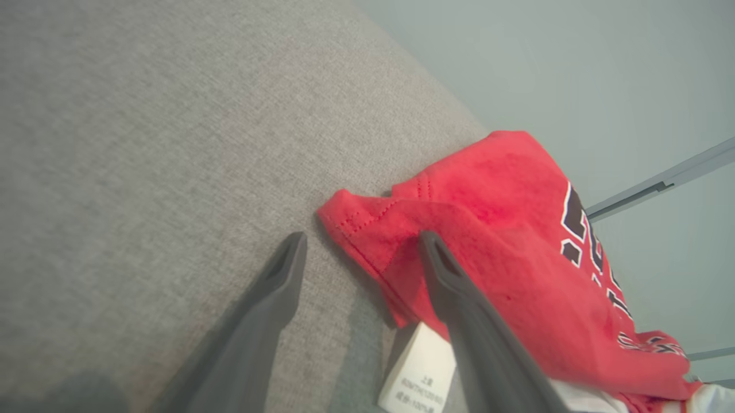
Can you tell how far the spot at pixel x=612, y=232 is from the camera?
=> Somewhere near 750mm.
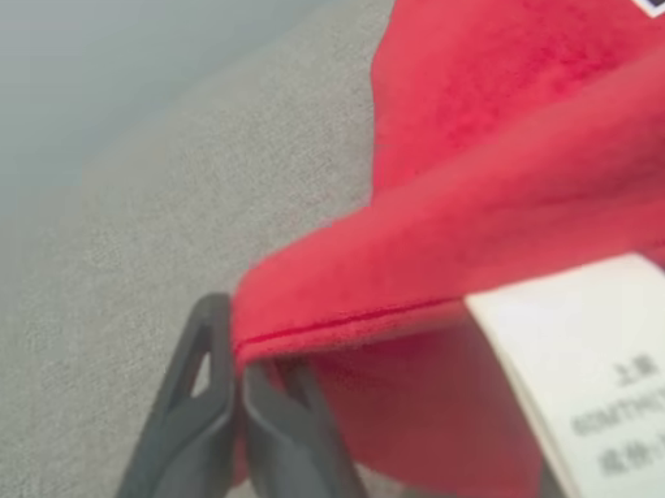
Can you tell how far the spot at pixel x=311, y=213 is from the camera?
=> Somewhere near 239mm.
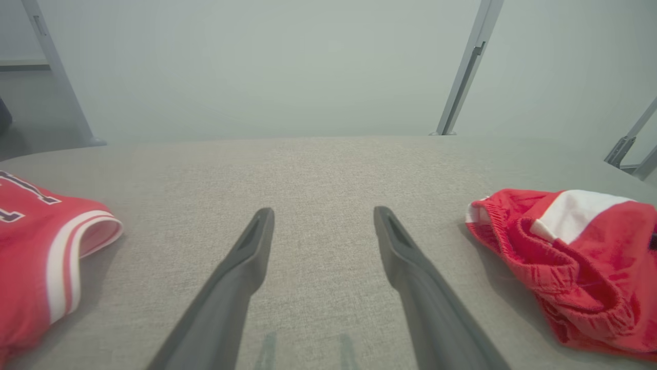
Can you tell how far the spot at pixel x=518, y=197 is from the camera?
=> Somewhere near 239mm.
